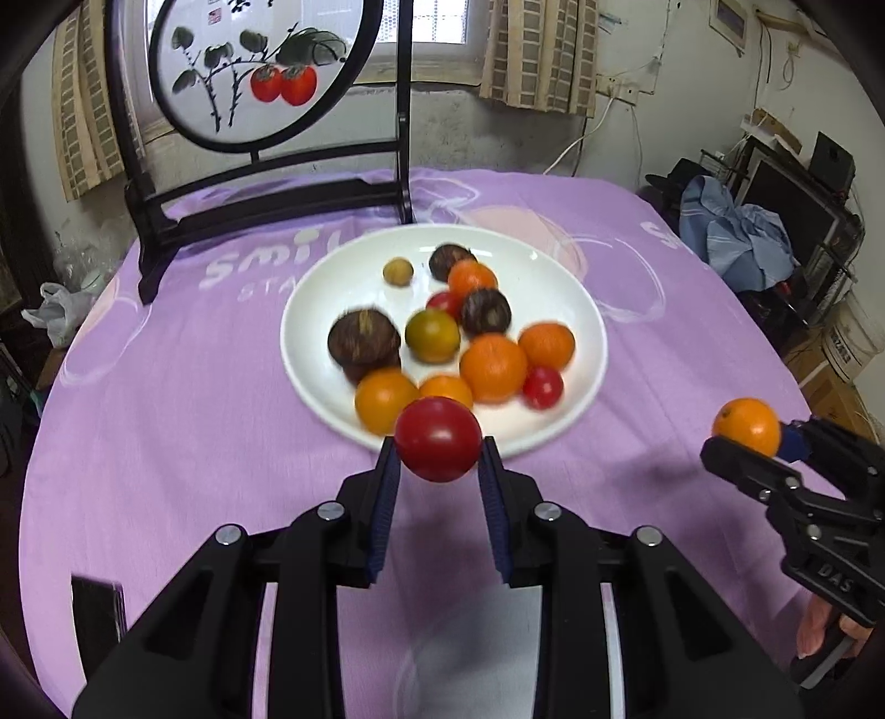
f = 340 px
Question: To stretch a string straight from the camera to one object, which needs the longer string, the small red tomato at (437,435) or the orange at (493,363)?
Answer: the orange

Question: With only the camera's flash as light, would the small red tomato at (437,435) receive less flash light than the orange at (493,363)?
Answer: no

